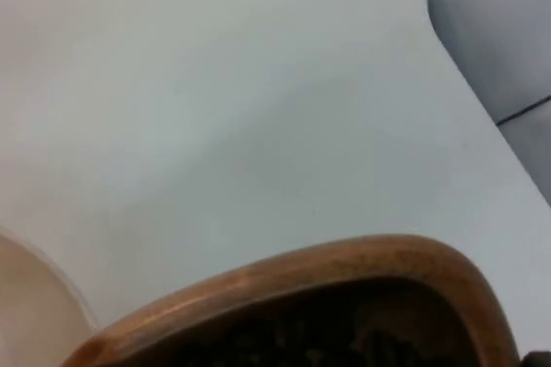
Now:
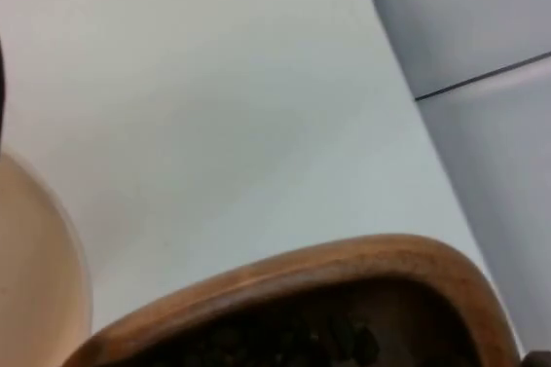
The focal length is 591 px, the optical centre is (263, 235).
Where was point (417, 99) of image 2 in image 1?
[499, 124]
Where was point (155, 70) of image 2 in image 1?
[210, 131]
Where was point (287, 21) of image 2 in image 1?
[342, 63]
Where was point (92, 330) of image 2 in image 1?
out of view
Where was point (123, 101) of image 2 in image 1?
[181, 164]
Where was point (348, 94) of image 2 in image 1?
[417, 126]
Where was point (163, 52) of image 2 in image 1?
[216, 112]
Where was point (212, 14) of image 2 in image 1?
[263, 68]
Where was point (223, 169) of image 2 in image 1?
[286, 218]
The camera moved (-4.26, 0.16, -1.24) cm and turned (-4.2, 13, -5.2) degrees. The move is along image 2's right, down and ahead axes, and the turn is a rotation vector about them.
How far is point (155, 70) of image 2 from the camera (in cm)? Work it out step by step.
Match in image 1: (210, 131)
Lens distortion: small
Corrected for the turn = (210, 131) rotated by (4.2, -13, 5.2) degrees = (80, 69)
Parallax in x = 80 - 155 = -75 px
Pixels from centre = 80 - 263 = -183 px
Depth = (focal length * move right - pixels from centre * move ahead) / parallax = (591 * (-4.26) - (-183) * (-1.24)) / (-75) = (-2517.66 - 226.92) / (-75) = -2744.58 / (-75) = 36.6 cm
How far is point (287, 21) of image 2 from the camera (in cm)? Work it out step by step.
Match in image 1: (342, 63)
Lens distortion: small
Corrected for the turn = (342, 63) rotated by (4.2, -13, 5.2) degrees = (225, 18)
Parallax in x = 225 - 287 = -62 px
Pixels from centre = 225 - 263 = -38 px
Depth = (focal length * move right - pixels from centre * move ahead) / parallax = (591 * (-4.26) - (-38) * (-1.24)) / (-62) = (-2517.66 - 47.12) / (-62) = -2564.78 / (-62) = 41.4 cm
